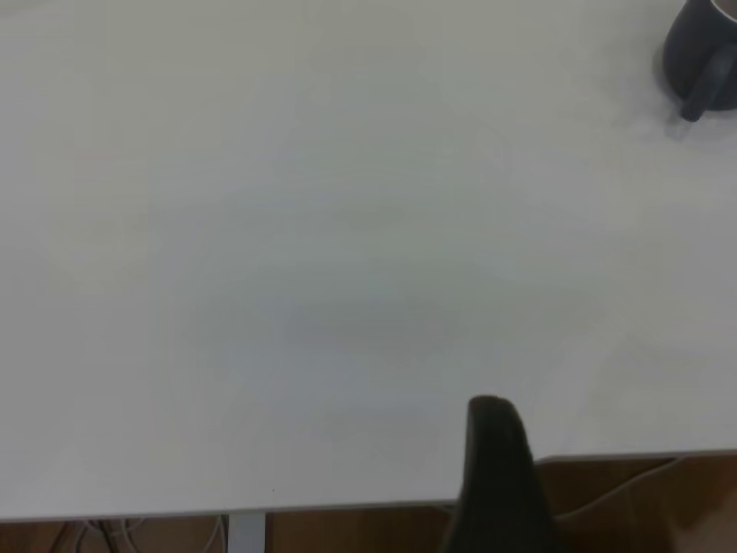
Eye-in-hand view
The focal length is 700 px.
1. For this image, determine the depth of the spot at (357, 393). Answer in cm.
47.8 cm.
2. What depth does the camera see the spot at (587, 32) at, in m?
0.604 m.
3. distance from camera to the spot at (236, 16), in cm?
61.9 cm.
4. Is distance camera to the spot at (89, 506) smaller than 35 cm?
Nope.
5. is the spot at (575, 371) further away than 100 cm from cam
Nope.
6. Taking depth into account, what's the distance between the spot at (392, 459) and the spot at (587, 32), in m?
0.396 m.
